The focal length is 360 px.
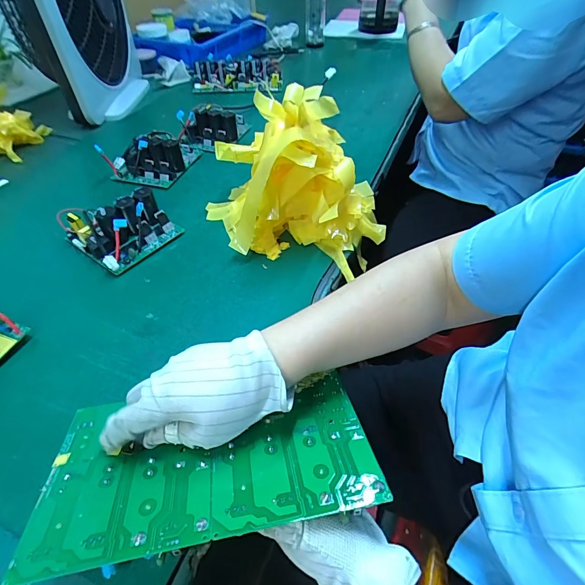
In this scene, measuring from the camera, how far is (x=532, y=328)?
0.258 metres

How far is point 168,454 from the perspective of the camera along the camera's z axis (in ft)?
0.904

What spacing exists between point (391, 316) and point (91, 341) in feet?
1.124

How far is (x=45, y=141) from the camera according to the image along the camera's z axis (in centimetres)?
78.7

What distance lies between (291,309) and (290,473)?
21.7cm

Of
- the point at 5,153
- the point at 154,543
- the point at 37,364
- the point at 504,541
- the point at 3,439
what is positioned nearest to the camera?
the point at 154,543

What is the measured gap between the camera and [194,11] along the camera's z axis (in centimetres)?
133.8

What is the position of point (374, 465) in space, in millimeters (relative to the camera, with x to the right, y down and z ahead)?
(61, 127, 262)

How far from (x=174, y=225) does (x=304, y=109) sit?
0.258 m

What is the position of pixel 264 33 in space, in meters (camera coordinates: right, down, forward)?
(-0.104, -0.944, 1.299)

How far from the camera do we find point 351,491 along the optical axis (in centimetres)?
24.5

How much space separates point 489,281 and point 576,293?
68 millimetres

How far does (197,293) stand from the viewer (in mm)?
464

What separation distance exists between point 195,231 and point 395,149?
466 mm

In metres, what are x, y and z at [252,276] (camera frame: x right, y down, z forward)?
(-0.055, -0.022, 0.484)

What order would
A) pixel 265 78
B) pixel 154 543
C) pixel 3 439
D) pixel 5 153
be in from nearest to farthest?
pixel 154 543
pixel 3 439
pixel 5 153
pixel 265 78

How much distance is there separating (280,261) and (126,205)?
0.235 m

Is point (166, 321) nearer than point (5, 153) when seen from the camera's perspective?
Yes

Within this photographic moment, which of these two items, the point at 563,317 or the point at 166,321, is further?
the point at 166,321

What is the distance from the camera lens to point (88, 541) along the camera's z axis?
0.225m

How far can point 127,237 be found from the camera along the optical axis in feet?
1.741

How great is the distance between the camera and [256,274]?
487mm

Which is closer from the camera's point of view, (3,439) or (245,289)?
(3,439)
